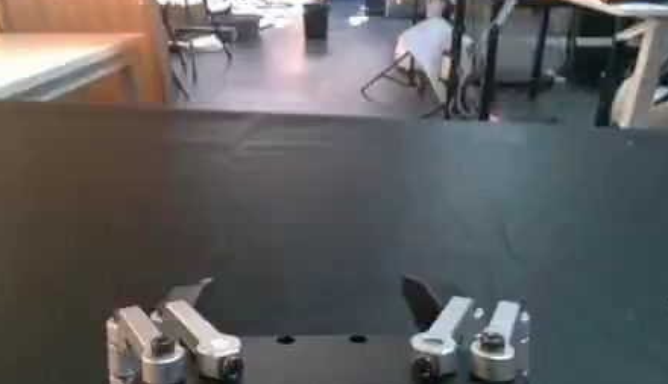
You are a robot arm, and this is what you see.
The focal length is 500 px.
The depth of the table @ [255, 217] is 16.4 inches.
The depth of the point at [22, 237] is 15.3 inches.
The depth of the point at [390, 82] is 151.2 inches.
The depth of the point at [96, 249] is 14.7 inches.
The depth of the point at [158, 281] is 13.3 inches.
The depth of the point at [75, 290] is 12.9 inches.
